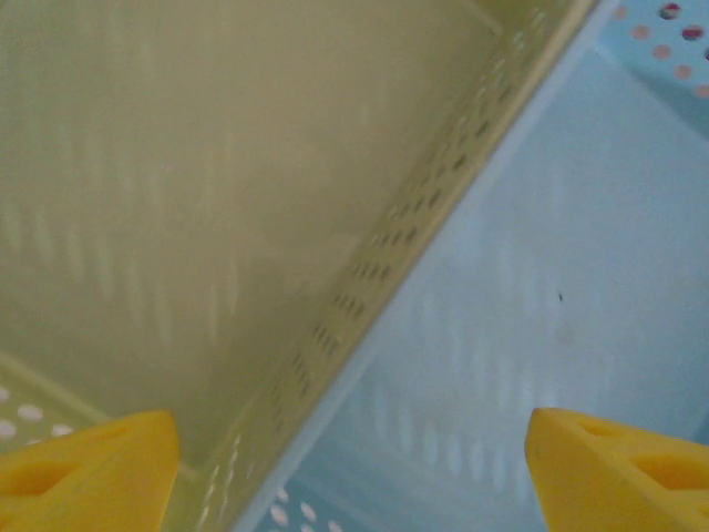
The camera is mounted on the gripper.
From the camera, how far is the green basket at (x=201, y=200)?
Judging by eye, the green basket at (x=201, y=200) is 20.1 centimeters from the camera.
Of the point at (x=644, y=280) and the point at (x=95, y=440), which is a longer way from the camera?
In terms of distance to the camera, between the point at (x=644, y=280) and the point at (x=95, y=440) the larger belongs to the point at (x=644, y=280).
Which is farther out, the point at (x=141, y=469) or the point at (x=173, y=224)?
Comparing how far the point at (x=141, y=469) and the point at (x=173, y=224) are from the camera, the farther is the point at (x=173, y=224).
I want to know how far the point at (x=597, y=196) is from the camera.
From the lens, the point at (x=597, y=196) is about 22.5 centimeters away.
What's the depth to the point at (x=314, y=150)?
The point at (x=314, y=150) lies at roughly 20.9 centimeters from the camera.
